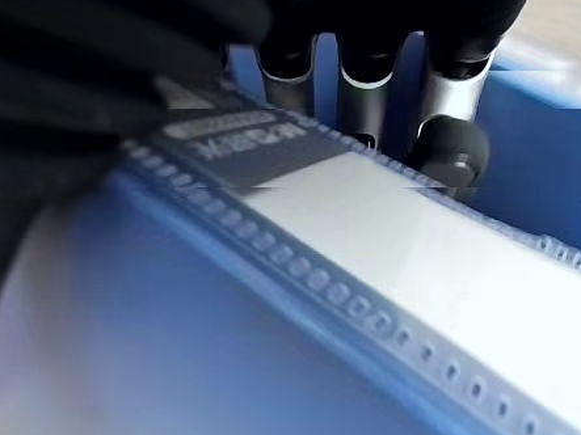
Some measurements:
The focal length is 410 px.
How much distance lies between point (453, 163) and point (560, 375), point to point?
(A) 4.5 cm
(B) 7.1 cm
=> (B) 7.1 cm
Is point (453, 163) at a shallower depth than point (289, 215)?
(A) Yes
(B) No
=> (B) No
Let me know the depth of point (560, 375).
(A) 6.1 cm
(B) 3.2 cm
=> (A) 6.1 cm
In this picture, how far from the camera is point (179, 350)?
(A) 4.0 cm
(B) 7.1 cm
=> (B) 7.1 cm
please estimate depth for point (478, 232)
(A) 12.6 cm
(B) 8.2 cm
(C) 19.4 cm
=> (B) 8.2 cm
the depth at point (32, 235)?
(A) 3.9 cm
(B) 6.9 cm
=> (B) 6.9 cm
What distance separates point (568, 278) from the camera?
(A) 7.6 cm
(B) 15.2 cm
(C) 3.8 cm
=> (A) 7.6 cm
